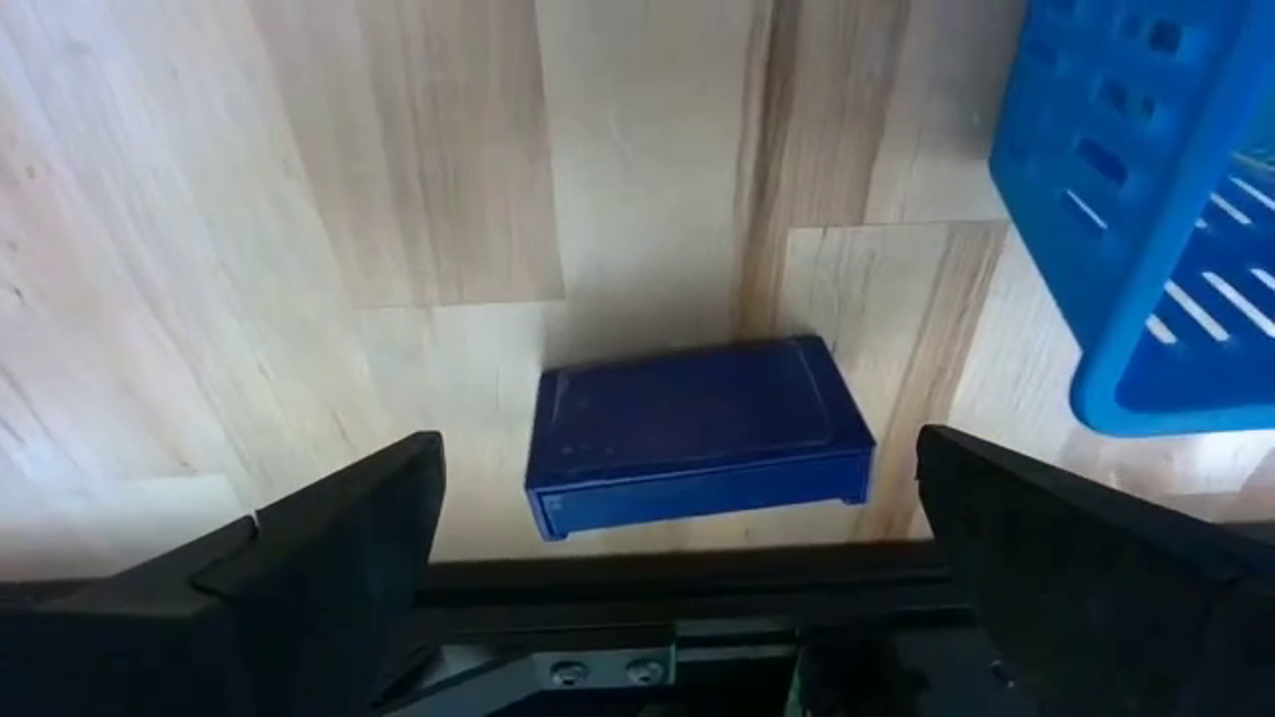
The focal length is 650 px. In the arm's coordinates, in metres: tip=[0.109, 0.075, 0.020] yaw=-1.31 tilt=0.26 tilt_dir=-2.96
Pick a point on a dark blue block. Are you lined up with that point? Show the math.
Dark blue block: pixel (698, 433)
Where the gripper would land: (690, 397)
Gap right in the image ~ 0.001 m
Gap up in the image ~ -0.004 m
Image right, in the arm's axes = (cos(yaw), sin(yaw)) = (cos(-1.31), sin(-1.31)) = (0.258, -0.966)
Image up, in the arm's axes = (-sin(yaw), cos(yaw)) = (0.966, 0.258)
Move = gap right * image right + gap up * image up = 0.001 * (0.258, -0.966) + (-0.004) * (0.966, 0.258) = (-0.004, -0.002) m
Target = tip + move = (0.109, 0.075) + (-0.004, -0.002) = (0.105, 0.073) m
Length of the move = sqrt((-0.004)**2 + (-0.002)**2) = 0.004 m
Lined up (within 0.02 m)? 0.004 < 0.02, so yes
